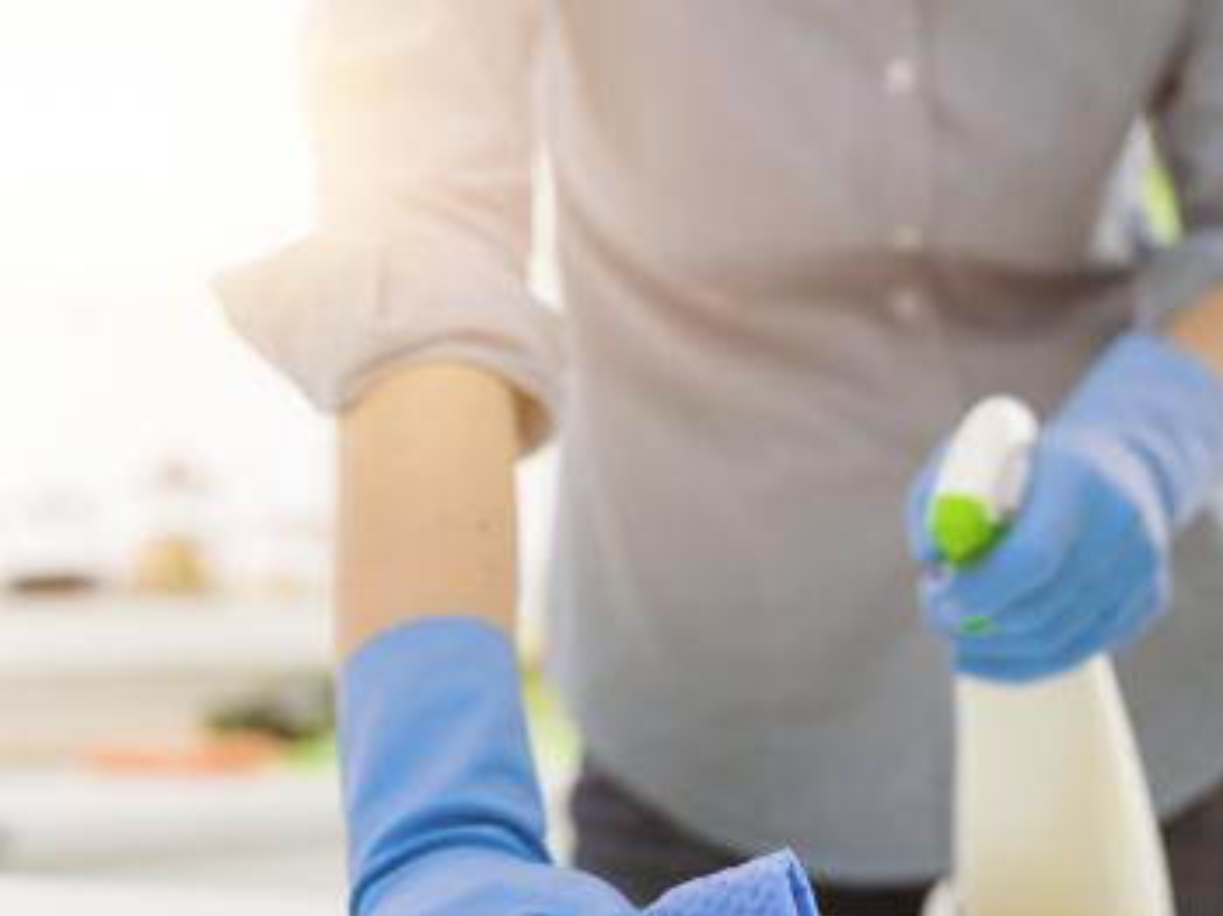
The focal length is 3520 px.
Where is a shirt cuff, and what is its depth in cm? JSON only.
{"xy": [393, 316], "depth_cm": 145.8}
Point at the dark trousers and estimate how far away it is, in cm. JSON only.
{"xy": [1193, 840], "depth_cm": 178.9}
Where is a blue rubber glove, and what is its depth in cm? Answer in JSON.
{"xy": [476, 865], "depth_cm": 130.9}
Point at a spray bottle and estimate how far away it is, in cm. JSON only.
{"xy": [1043, 739], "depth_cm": 154.4}
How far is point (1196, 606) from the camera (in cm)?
181.3
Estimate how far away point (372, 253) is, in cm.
148.1
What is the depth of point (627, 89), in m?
1.721
